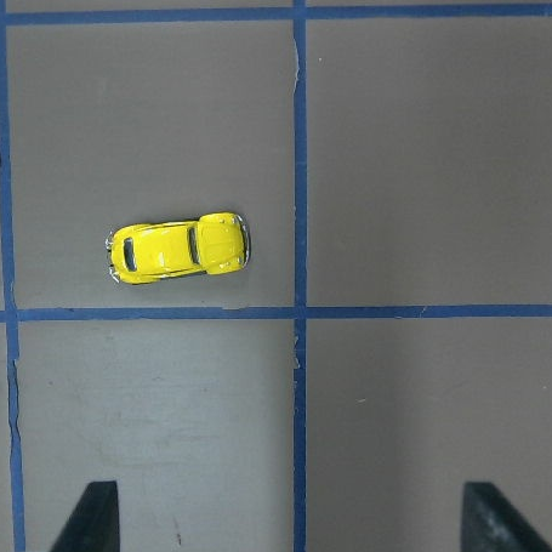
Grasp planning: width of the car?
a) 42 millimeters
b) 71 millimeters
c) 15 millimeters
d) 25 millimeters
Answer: a
